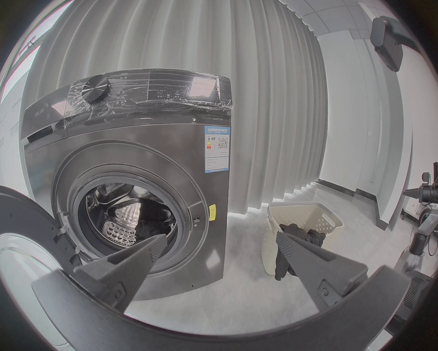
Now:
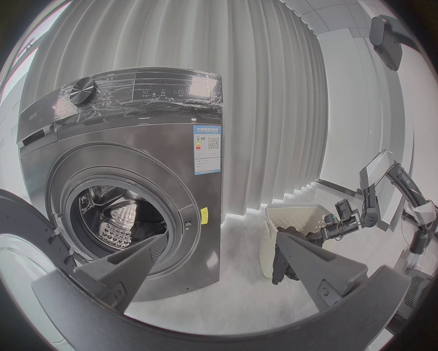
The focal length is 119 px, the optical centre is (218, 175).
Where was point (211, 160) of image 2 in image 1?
[220, 159]
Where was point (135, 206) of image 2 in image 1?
[139, 204]
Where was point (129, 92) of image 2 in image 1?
[143, 92]
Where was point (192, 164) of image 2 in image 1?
[202, 163]
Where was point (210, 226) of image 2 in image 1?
[217, 223]
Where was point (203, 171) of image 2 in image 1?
[213, 169]
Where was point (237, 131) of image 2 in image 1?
[239, 132]
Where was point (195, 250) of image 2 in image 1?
[202, 246]
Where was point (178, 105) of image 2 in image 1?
[191, 106]
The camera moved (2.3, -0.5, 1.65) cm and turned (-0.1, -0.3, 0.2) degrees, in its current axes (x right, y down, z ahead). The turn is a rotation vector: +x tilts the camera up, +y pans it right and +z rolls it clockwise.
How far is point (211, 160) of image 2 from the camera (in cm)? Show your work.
Same point in image 1: (220, 159)
Lens distortion: small
Corrected for the turn = (220, 159) rotated by (0.1, 0.3, -0.2) degrees = (221, 159)
Parallax in x = 221 − 211 = 10 px
Pixels from centre = 221 − 218 = 3 px
Depth = (focal length × move right − pixels from centre × move ahead) ÷ parallax = (119 × 2.3 − 3 × 1.65) ÷ 10 = (273.7 − 4.95) ÷ 10 = 268.75 ÷ 10 = 26.9 cm
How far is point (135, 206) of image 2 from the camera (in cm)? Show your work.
Same point in image 1: (139, 204)
Lens distortion: too large to triangulate
Depth by eye ≈ 49.7 cm
